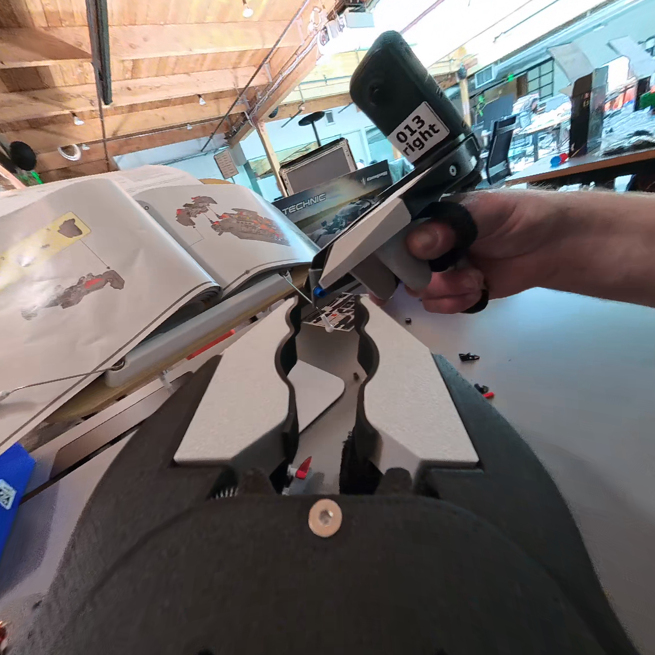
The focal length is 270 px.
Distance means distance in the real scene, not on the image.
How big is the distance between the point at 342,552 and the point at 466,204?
19.4 cm

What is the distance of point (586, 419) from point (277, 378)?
0.30 m

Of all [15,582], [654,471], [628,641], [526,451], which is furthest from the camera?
[15,582]

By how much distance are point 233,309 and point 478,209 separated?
9.34 inches

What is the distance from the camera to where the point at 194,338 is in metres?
0.28

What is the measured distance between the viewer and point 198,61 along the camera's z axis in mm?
4493

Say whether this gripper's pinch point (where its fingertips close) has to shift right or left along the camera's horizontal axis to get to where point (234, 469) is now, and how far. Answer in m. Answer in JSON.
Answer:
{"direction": "left", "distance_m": 0.021}

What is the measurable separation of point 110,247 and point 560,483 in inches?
17.20

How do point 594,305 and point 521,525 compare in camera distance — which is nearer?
point 521,525

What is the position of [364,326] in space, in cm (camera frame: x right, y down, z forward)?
(1.4, 0.0, 10.8)

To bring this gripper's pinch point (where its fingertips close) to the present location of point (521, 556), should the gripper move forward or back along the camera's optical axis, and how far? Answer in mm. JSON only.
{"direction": "back", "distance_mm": 107}

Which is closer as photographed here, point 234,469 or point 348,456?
point 234,469

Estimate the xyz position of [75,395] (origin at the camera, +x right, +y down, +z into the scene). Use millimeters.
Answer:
(-212, 57, 231)

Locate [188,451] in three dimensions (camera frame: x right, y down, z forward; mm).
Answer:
(-32, 29, 64)

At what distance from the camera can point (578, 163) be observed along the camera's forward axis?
1.22 meters

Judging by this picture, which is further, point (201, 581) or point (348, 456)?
point (348, 456)

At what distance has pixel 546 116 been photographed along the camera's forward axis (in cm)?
399.0

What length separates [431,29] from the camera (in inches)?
183.37

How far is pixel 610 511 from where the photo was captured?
0.19 metres

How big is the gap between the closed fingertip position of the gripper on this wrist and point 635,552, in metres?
0.24

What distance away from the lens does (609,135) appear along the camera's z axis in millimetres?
1474

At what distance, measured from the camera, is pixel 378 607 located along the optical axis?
0.130 feet

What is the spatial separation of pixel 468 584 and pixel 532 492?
0.085ft

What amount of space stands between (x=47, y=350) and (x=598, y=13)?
7.25 meters

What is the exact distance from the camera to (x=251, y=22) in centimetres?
399.6

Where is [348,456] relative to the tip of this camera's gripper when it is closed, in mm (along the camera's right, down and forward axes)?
(21, 144, 122)

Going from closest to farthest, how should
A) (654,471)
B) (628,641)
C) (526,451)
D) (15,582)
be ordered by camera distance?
(628,641)
(526,451)
(654,471)
(15,582)
